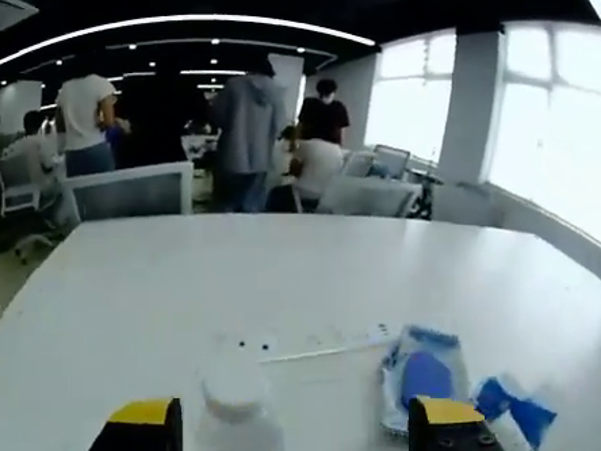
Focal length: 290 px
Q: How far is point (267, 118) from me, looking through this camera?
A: 1.79 m.
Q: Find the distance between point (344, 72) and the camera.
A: 5.48 m.
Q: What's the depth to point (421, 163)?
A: 3.57 m.
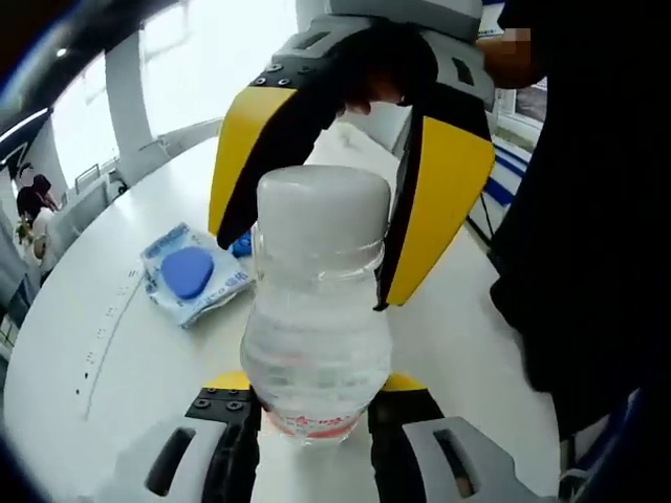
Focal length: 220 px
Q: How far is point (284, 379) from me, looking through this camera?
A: 0.06 m.
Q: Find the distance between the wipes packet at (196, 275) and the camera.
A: 0.27 m.
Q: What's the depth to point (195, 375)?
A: 0.18 m.
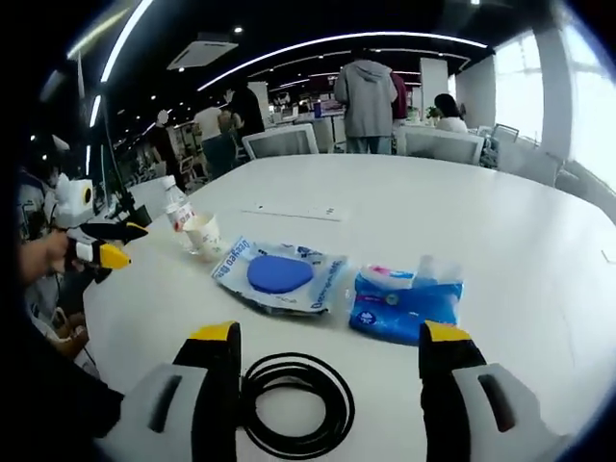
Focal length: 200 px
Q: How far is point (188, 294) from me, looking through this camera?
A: 0.30 m.
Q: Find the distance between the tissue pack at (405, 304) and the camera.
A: 0.22 m.
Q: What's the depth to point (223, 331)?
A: 0.09 m.
